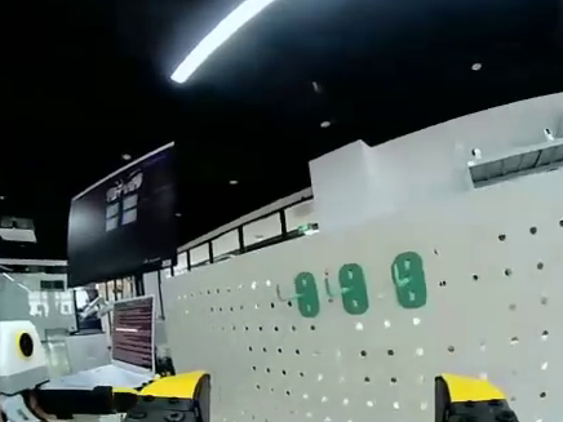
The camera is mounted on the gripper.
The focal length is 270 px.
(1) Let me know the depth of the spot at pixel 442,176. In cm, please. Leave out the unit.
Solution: 233.0
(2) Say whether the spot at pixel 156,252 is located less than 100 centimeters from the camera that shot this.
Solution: Yes
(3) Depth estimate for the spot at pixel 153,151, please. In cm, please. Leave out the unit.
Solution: 75.9
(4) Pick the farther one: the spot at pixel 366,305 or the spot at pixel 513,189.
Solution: spot at pixel 366,305
